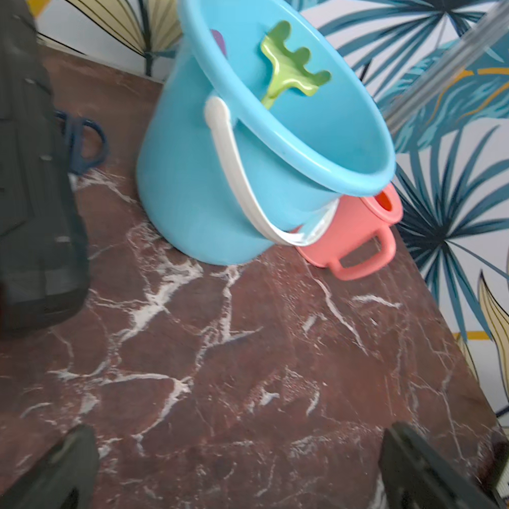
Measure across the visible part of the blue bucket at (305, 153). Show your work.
Physical size ≈ 24.0 cm
Edge pixels: (139, 192), (331, 47)
Apparent size = sqrt((331 - 139)^2 + (192 - 47)^2) = 241 px
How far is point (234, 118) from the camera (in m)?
0.207
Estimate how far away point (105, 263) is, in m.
0.302
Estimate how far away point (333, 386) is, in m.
0.388
